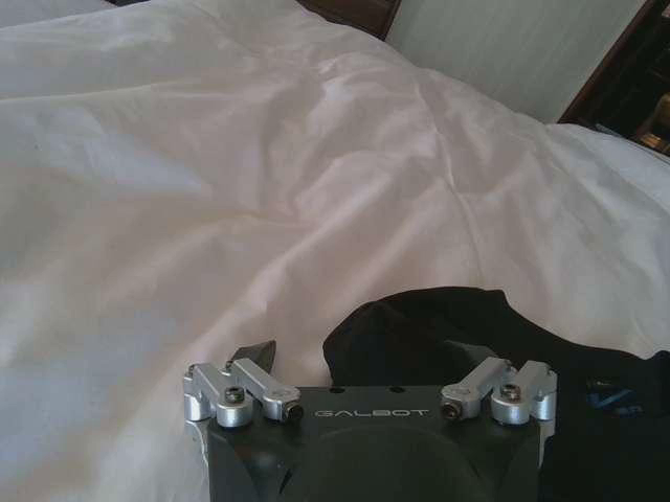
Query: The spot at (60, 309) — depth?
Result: About 7.3 inches.
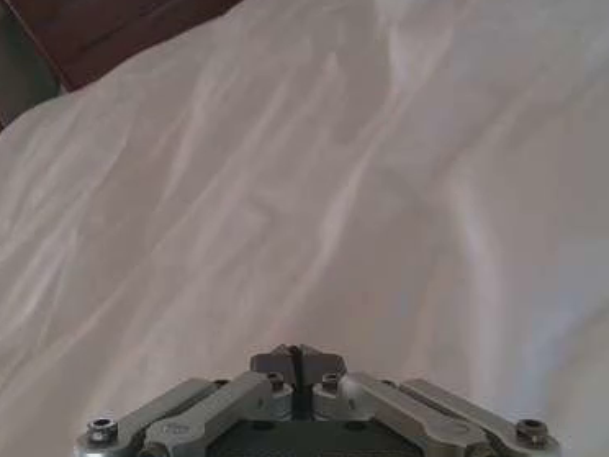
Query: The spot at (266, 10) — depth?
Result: About 42.4 inches.
